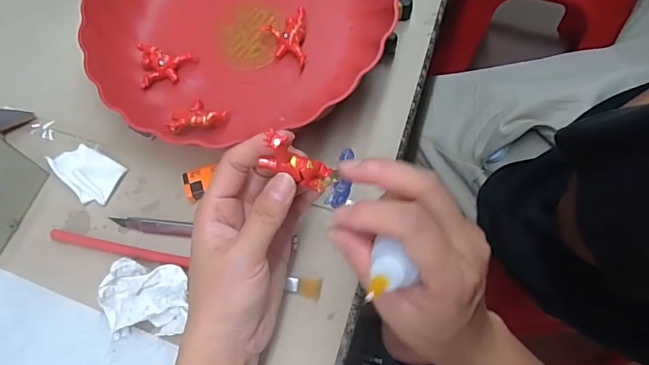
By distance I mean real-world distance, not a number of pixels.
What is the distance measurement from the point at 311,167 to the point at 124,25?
0.782 ft

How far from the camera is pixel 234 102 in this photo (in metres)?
0.374

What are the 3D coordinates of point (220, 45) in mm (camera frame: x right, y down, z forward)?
(-89, -117, 390)

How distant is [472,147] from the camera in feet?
1.664

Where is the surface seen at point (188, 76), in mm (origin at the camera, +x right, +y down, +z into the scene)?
(-115, -89, 386)

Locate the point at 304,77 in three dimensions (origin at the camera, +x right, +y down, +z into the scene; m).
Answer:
(-0.017, -0.086, 0.372)

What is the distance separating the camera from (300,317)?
11.84 inches

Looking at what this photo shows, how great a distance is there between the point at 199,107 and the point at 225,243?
0.155 meters

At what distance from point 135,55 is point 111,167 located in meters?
0.099

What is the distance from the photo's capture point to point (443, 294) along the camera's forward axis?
0.210 metres

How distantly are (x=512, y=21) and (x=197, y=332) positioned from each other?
1289 mm

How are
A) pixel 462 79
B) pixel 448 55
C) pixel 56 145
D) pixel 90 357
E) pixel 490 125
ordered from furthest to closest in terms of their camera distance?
pixel 448 55 → pixel 462 79 → pixel 490 125 → pixel 56 145 → pixel 90 357

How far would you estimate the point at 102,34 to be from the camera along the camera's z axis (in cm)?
36.6

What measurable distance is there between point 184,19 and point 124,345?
10.52 inches

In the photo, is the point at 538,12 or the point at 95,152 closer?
the point at 95,152

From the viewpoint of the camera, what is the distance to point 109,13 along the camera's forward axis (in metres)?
0.377

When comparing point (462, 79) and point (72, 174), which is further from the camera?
point (462, 79)

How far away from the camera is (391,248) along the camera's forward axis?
21.5 cm

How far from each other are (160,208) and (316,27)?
0.193 m

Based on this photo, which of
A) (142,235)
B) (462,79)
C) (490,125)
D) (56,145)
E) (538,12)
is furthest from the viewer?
(538,12)

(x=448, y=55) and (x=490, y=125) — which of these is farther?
(x=448, y=55)

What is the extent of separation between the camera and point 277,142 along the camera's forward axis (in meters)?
0.241

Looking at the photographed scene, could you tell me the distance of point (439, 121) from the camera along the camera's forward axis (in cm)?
54.4
